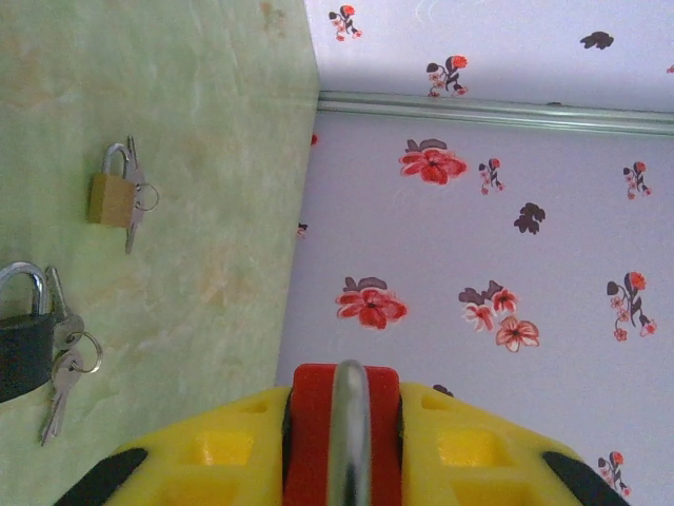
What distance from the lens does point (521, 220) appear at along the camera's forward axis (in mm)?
710

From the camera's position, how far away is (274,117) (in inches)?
19.13

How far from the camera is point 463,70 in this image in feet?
2.16

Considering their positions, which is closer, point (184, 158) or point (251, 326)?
point (184, 158)

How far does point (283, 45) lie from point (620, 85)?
536 mm

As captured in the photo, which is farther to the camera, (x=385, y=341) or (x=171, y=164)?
(x=385, y=341)

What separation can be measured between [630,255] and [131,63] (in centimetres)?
76.7

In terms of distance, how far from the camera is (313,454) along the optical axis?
0.07m

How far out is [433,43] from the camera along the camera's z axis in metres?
0.61

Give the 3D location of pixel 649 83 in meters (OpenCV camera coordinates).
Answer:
(0.483, -0.261, 0.635)

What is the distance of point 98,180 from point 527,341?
2.168 feet

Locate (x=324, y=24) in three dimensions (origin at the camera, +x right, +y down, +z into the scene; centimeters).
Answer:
(-1.8, -33.2, 59.9)

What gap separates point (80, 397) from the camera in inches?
8.14

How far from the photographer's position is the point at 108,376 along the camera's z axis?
22.8cm

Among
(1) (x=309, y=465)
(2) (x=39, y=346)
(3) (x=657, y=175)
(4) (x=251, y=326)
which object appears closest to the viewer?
(1) (x=309, y=465)

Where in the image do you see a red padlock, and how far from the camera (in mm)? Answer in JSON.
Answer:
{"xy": [311, 432], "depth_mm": 75}

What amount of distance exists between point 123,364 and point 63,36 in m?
0.17

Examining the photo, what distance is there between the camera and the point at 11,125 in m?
0.15
